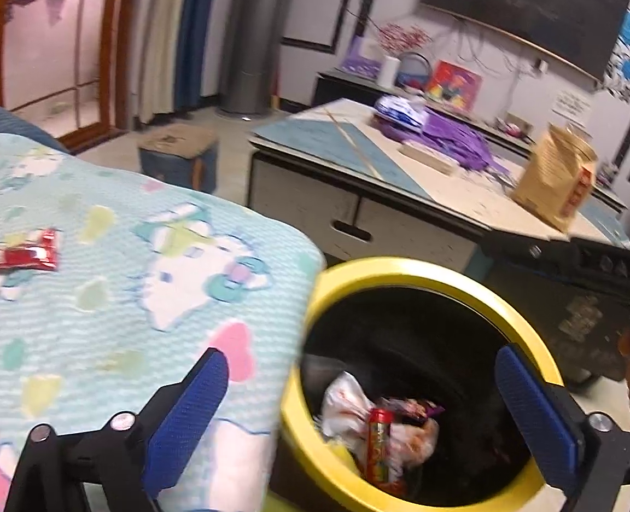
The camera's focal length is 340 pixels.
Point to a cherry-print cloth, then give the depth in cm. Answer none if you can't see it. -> none
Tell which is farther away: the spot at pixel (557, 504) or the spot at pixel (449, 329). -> spot at pixel (557, 504)
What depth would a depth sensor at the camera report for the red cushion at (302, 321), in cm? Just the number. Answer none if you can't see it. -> none
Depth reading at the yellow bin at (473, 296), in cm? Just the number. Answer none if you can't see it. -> 33.9
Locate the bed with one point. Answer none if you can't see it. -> (101, 296)
